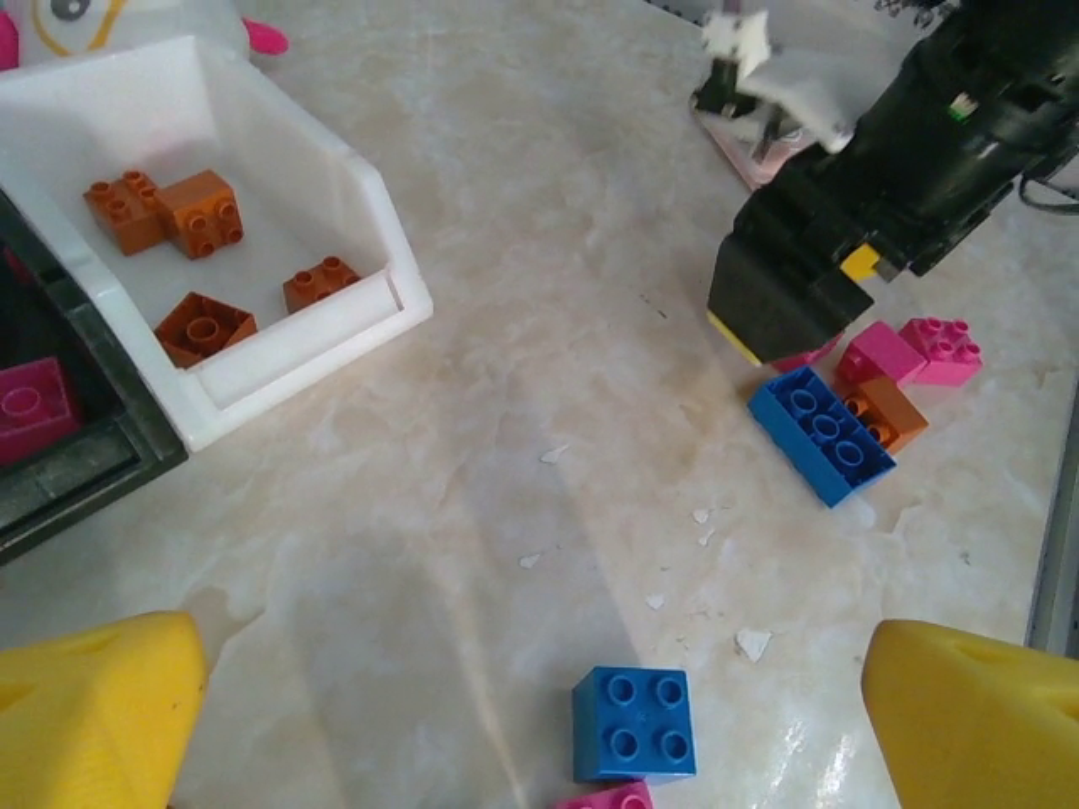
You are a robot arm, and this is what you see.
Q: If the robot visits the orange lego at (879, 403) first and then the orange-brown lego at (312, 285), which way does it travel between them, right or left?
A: left
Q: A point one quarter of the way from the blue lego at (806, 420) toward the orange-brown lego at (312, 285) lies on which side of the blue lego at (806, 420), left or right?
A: left
